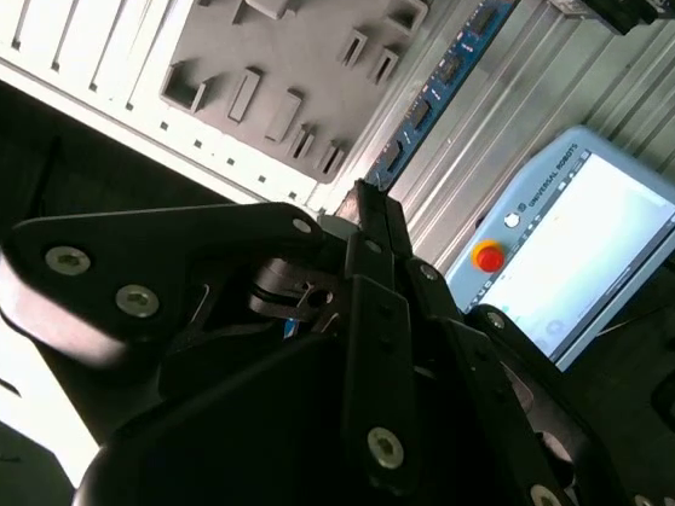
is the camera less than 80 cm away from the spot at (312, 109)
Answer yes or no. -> Yes
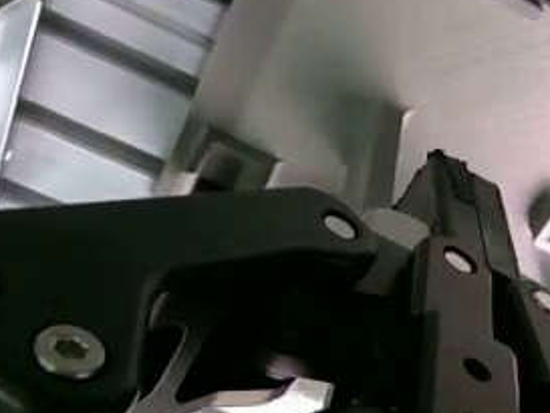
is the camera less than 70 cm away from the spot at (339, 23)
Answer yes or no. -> Yes
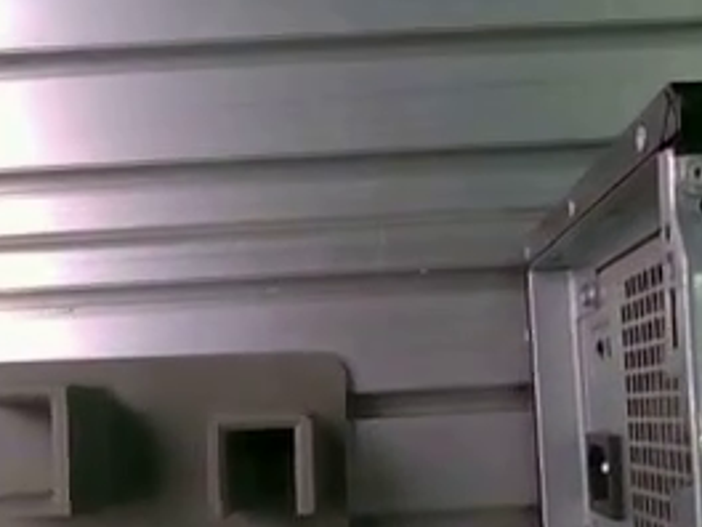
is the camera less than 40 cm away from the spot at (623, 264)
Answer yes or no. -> Yes
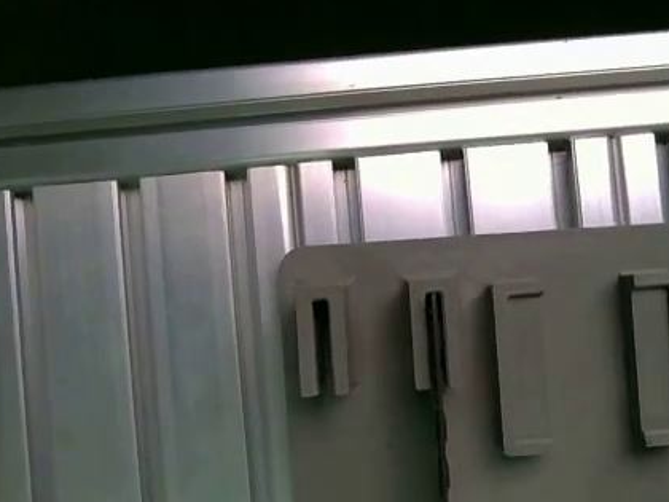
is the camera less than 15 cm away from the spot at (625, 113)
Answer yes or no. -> No
